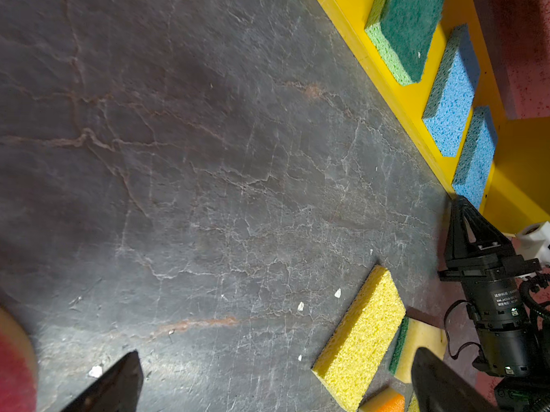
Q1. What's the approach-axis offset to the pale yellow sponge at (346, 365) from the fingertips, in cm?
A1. roughly 10.4 cm

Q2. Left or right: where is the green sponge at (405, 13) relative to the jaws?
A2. right

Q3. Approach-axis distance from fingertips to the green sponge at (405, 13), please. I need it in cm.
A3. roughly 20.1 cm

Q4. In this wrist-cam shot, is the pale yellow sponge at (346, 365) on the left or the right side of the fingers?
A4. right

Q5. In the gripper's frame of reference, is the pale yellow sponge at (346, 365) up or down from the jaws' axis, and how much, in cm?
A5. down by 14.7 cm

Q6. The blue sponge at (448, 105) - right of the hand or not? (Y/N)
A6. Y

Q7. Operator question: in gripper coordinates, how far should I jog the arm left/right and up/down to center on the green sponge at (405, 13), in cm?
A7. right by 10.8 cm, up by 12.1 cm

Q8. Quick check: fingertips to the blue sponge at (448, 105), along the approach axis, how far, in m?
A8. roughly 0.255 m

